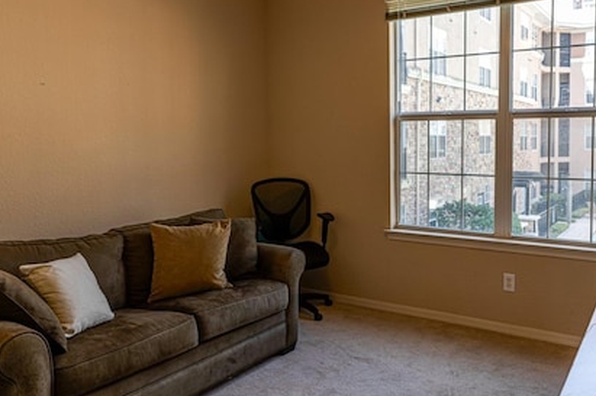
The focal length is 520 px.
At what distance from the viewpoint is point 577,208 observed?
319 centimetres

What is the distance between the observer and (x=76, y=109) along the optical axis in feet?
11.0

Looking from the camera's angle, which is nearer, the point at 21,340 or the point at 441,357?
the point at 21,340

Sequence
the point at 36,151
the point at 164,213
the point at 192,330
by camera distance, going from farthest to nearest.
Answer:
the point at 164,213, the point at 36,151, the point at 192,330

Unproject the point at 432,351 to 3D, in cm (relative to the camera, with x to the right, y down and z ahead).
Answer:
(85, 95, 323)

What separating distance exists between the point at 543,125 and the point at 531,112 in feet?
0.38

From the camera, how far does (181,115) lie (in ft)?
13.1

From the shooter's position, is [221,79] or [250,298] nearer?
[250,298]

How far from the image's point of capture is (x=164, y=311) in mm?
2828

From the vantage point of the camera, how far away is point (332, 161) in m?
4.27

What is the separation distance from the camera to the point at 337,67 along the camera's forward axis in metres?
4.15

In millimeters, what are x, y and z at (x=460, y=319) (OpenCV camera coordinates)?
(1167, 870, 3678)

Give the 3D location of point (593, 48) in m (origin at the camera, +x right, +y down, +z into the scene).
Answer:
(1.85, -0.93, 3.02)

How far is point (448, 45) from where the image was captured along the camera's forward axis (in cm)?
364

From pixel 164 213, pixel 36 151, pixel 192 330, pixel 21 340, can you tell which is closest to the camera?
pixel 21 340

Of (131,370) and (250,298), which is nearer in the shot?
(131,370)

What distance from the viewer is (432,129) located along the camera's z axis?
380cm

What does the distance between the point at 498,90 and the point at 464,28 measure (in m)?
0.52

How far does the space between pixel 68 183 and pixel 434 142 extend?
2464mm

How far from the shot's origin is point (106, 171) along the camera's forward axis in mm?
3554

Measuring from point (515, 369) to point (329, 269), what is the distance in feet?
5.90

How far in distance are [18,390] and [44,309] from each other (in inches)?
12.9

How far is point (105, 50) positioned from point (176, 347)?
1.99 meters
